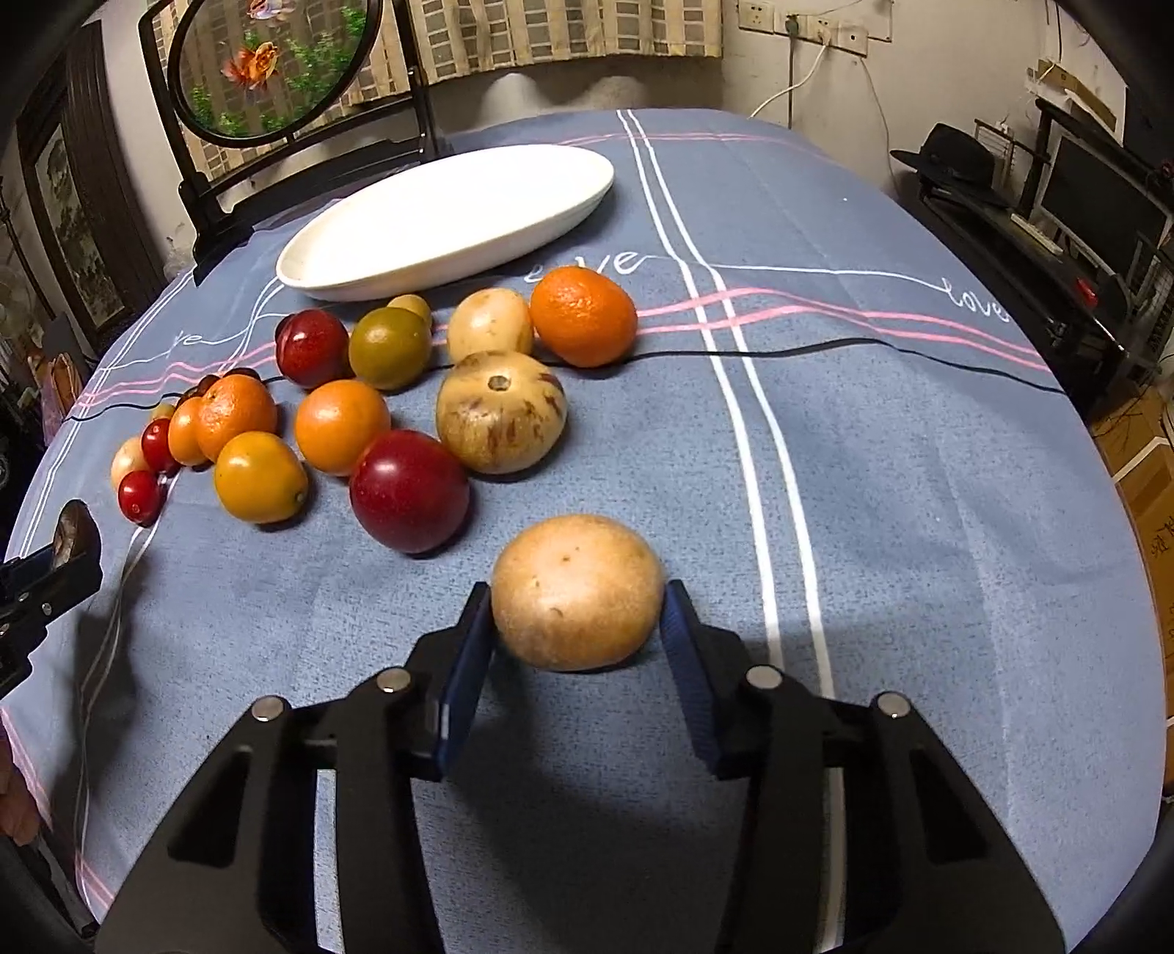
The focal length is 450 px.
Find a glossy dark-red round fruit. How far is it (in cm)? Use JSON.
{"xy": [409, 488], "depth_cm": 12.3}
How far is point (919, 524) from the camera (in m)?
0.120
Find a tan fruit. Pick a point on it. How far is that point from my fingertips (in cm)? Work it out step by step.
Where the fingertips would meet: pixel (584, 603), depth ≈ 12.9 cm
Tan fruit: pixel (577, 597), depth ≈ 9.9 cm
Forward = object depth - fingertip depth = 9.9 - 12.9 = -3.0 cm
Right of the fingertips ≈ -0.2 cm
Down from the fingertips ≈ -1.0 cm
Straight-line distance = √(forward² + right² + down²) = √((-3.0)² + (-0.2)² + (-1.0)²) = 3.2 cm
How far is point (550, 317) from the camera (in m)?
0.162
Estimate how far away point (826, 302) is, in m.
0.181
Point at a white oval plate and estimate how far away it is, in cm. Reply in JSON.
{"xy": [446, 220], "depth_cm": 29.9}
